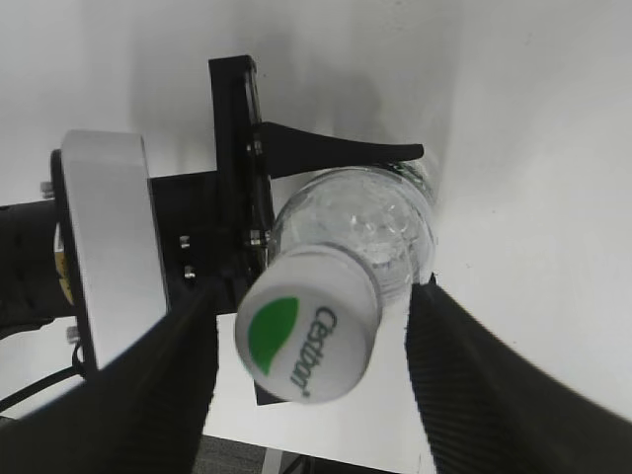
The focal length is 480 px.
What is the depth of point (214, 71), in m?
0.22
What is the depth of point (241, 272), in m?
0.21
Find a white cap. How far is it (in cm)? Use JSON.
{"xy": [308, 318], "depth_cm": 10.6}
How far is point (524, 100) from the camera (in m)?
0.24
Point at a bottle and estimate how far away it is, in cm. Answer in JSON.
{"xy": [360, 236], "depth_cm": 15.9}
